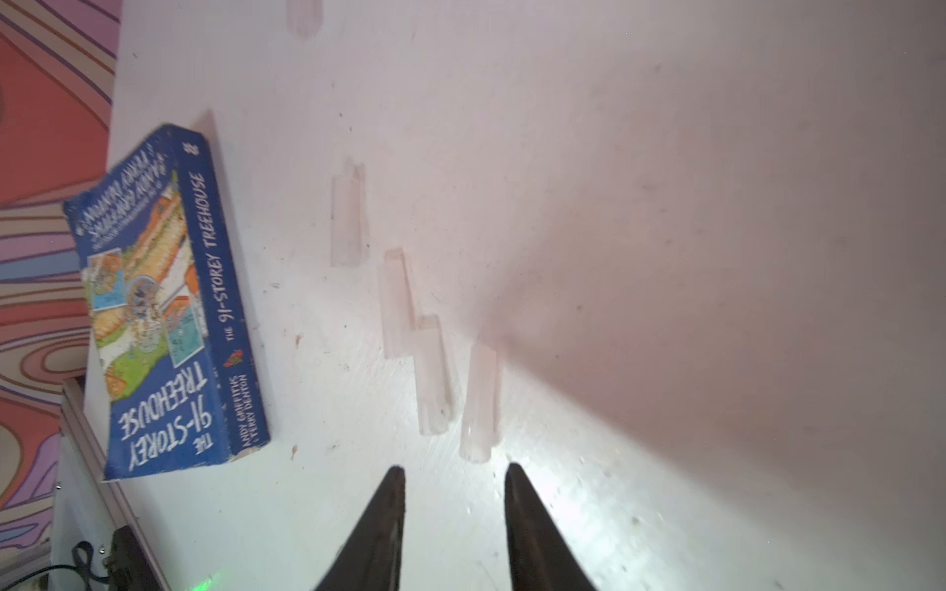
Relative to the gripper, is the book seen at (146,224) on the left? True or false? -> True
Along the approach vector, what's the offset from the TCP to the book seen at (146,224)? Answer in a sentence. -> That'd be 0.148 m.
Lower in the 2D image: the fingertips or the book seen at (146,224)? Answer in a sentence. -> In the 2D image, the fingertips appear lower than the book seen at (146,224).
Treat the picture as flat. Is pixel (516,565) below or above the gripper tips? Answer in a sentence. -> In the picture, pixel (516,565) is below the gripper tips.
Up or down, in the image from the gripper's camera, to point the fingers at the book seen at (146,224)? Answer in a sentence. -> Shift up, then it points at the book seen at (146,224).
